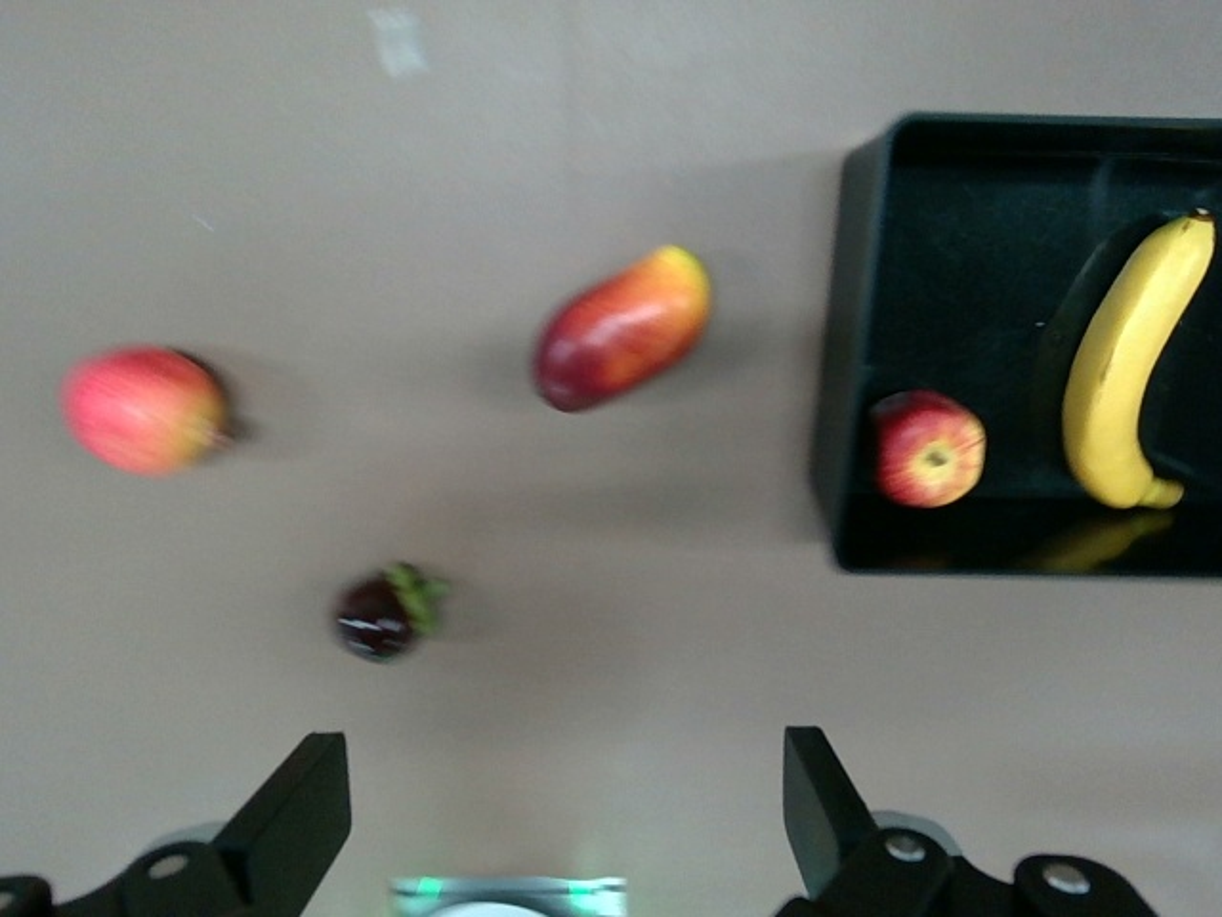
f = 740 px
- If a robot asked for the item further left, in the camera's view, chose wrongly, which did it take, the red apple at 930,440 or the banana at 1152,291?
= the banana
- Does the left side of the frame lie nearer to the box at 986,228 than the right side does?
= no
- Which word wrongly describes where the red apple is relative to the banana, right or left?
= right
